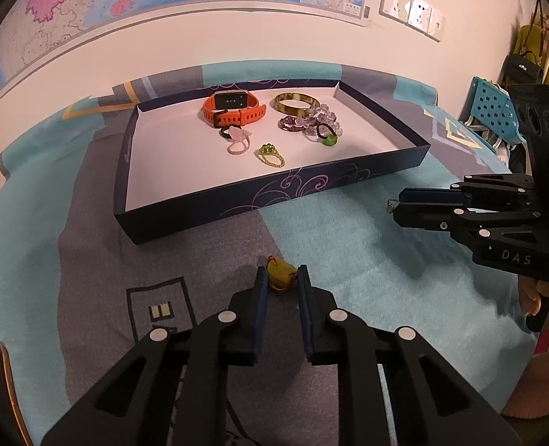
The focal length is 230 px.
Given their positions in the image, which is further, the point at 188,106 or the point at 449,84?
the point at 449,84

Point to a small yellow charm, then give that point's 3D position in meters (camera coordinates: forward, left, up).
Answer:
(279, 274), at (0.124, -0.003, -0.028)

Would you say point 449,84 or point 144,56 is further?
point 449,84

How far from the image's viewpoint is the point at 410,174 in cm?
20.8

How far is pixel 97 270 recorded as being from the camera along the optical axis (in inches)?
4.60

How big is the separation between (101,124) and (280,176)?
0.32m

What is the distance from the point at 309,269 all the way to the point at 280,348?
5.2 centimetres

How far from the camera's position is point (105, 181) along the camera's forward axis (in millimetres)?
165

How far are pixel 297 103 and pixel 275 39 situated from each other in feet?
0.45

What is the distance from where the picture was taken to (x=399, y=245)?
0.497 ft

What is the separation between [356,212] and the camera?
0.551 feet

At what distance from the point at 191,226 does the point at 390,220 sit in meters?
0.15

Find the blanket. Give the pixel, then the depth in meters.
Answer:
[344,243], 0.150 meters

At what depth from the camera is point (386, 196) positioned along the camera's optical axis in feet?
0.60

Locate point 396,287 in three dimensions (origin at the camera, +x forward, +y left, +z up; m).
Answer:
(0.131, -0.081, -0.044)

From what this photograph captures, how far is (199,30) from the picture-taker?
22.7 centimetres

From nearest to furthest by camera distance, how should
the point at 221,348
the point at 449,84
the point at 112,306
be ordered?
the point at 221,348 → the point at 112,306 → the point at 449,84

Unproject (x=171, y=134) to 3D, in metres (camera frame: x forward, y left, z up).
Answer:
(0.211, 0.111, 0.094)

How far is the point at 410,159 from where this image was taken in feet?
0.65
